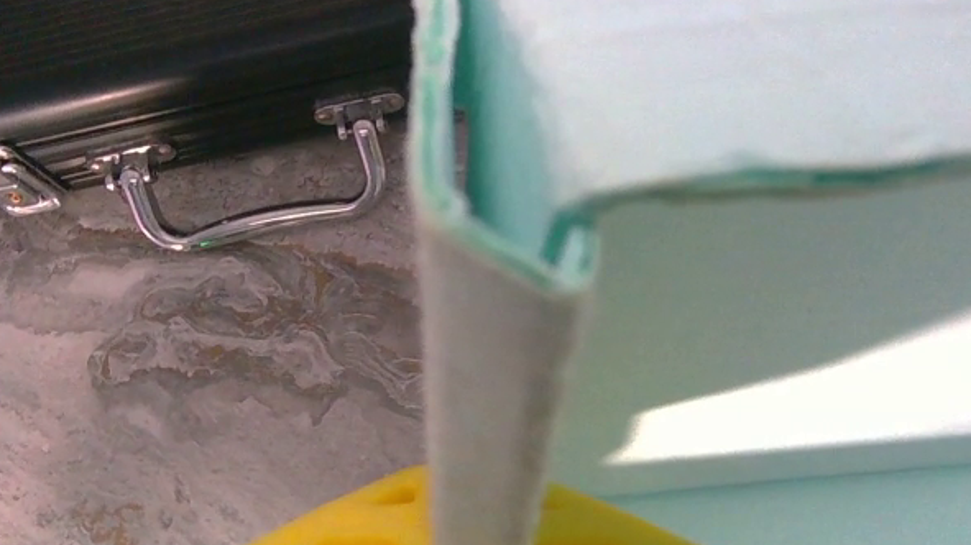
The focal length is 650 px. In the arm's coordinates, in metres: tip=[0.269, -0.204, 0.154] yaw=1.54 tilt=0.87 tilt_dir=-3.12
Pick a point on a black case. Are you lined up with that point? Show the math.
Black case: at (117, 10)
Going straight down, the gripper lands at: (494, 533)
Gap right in the picture ~ -0.136 m
Gap up in the picture ~ 0.179 m
Picture right, in the arm's axes = (cos(yaw), sin(yaw)) = (cos(1.54), sin(1.54)) = (0.031, 1.000)
Picture up, in the arm's axes = (-sin(yaw), cos(yaw)) = (-1.000, 0.031)
Move = gap right * picture right + gap up * picture up = -0.136 * (0.031, 1.000) + 0.179 * (-1.000, 0.031) = (-0.183, -0.130) m
Goal = tip + move = (0.269, -0.204) + (-0.183, -0.130) = (0.086, -0.334) m
Distance to move = sqrt((-0.183)**2 + (-0.130)**2) = 0.224 m
Lined up (within 0.02 m)? 0.224 >= 0.02, so no
